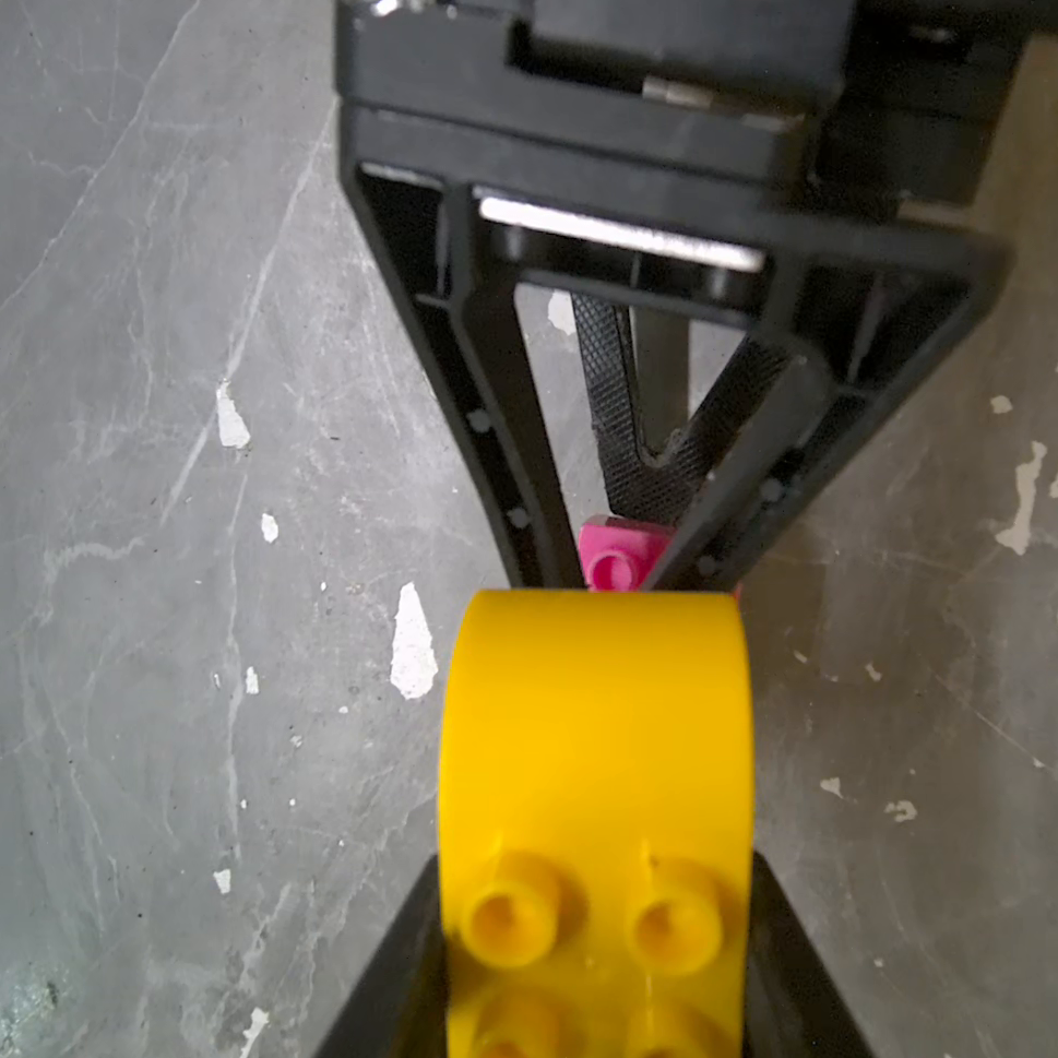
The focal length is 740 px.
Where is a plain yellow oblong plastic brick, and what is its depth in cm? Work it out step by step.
Position in the image: (598, 723)
Endpoints: (440, 856), (750, 862)
Size in the image = √((750 − 440)² + (862 − 856)²) = 310 px
True size ≈ 3.1 cm
Distance = focal length × true size / size in the image = 740 × 3.1 / 310 = 7.4 cm
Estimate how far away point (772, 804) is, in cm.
17.9
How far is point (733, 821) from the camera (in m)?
0.073
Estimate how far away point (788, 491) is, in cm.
10.0
